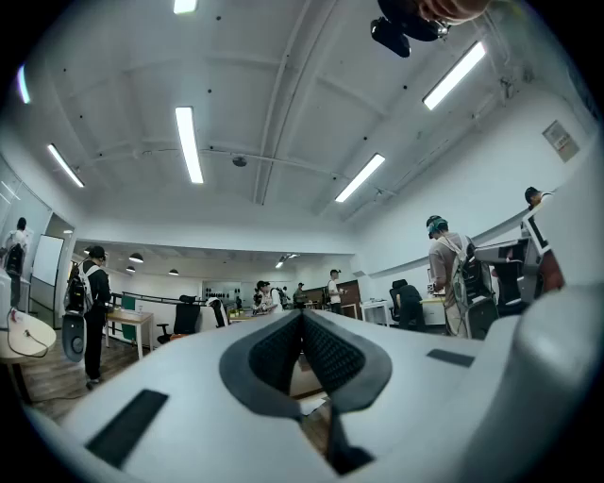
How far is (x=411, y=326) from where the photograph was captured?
229.7cm

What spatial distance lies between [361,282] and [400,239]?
5.618 feet

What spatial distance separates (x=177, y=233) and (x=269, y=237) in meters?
2.058

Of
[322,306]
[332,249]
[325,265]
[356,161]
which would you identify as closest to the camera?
[356,161]

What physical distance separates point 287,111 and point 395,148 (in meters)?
2.091

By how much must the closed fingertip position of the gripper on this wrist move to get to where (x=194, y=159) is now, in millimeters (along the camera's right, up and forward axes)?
(-1423, 1131, 1369)

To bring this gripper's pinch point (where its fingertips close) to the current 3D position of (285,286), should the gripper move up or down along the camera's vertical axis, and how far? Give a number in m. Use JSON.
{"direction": "down", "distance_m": 1.862}

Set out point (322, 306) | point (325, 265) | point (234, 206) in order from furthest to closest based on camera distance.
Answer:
point (325, 265)
point (322, 306)
point (234, 206)

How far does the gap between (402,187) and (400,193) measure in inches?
6.33

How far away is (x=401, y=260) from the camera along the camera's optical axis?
111.93 inches

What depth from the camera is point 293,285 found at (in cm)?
593.3

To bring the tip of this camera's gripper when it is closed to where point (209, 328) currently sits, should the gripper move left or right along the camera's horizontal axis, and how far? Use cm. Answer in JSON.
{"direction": "left", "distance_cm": 165.5}

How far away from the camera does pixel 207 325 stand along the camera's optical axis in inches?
81.34

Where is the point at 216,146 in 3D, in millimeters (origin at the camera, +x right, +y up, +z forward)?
(-1510, 1678, 2039)

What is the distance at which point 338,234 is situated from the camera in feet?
13.244

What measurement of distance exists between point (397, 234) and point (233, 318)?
13.217ft

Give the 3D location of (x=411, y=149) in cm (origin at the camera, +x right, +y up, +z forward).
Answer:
(216.1, 181.2, 211.9)

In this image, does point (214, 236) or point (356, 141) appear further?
point (214, 236)

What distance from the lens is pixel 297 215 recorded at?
3.759 metres

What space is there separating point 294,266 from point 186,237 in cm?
441.7

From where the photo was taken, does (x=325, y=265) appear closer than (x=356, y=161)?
No

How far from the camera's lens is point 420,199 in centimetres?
242.1

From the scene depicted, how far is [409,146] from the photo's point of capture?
81.45 inches

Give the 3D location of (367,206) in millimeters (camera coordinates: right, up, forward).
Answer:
(1729, 915, 3492)

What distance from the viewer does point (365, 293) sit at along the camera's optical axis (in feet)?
12.374

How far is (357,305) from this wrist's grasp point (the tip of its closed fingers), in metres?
4.775

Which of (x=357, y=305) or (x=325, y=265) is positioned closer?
(x=357, y=305)
